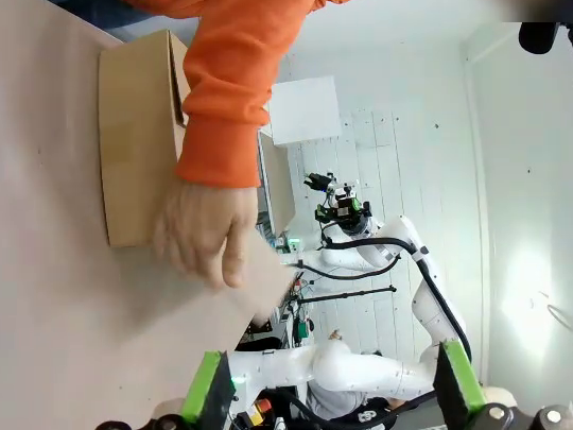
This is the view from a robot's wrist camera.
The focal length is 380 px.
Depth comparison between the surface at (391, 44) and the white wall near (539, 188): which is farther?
the surface at (391, 44)
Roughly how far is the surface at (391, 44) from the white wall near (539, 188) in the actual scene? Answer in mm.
1611 mm
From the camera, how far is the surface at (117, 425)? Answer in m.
0.089 m
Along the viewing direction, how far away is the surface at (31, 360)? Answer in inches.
10.3 in
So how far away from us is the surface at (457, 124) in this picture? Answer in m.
3.028 m
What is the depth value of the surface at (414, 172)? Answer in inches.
124.3 in
